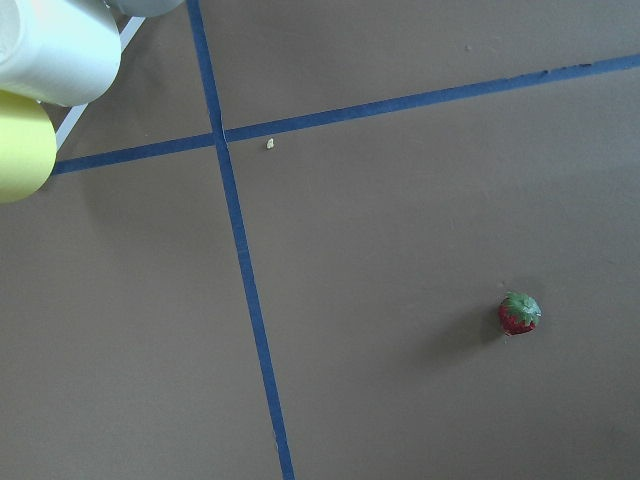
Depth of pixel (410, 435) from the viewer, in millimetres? 399 mm.
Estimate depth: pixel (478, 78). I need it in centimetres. 36.8 cm.
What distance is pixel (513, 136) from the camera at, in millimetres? 373 mm.
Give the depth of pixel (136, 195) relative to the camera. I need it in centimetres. 37.5 cm.
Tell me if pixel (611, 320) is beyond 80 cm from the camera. No.
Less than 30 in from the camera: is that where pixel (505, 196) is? Yes.
